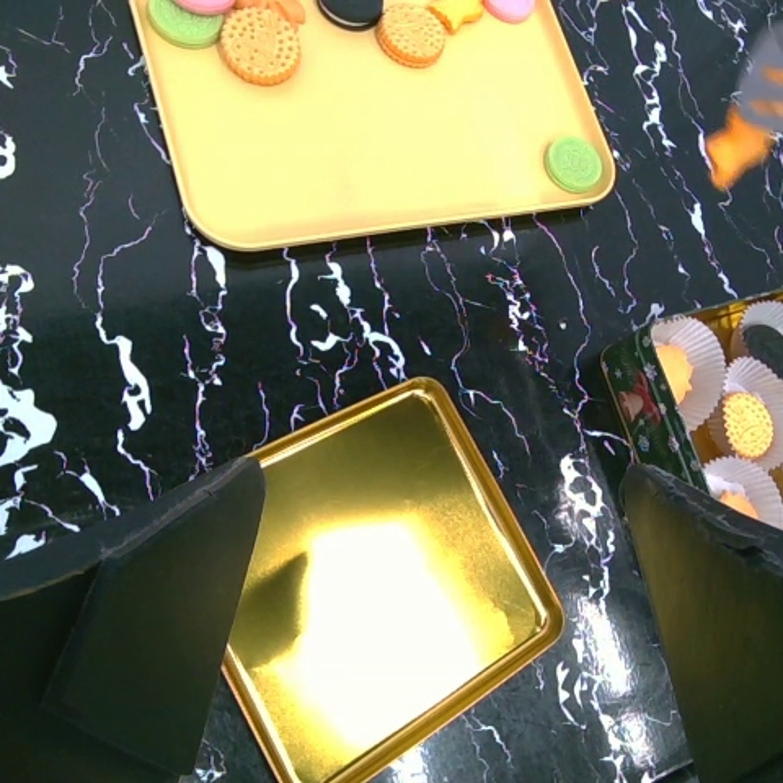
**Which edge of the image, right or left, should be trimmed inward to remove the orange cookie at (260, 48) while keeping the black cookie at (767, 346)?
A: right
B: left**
B

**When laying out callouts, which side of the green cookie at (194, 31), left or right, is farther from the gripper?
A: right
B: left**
B

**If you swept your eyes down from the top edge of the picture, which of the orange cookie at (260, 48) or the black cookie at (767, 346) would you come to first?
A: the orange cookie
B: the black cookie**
A

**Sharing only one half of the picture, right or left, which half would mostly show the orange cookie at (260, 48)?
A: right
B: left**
B

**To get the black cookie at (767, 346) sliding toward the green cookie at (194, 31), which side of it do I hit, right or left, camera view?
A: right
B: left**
A

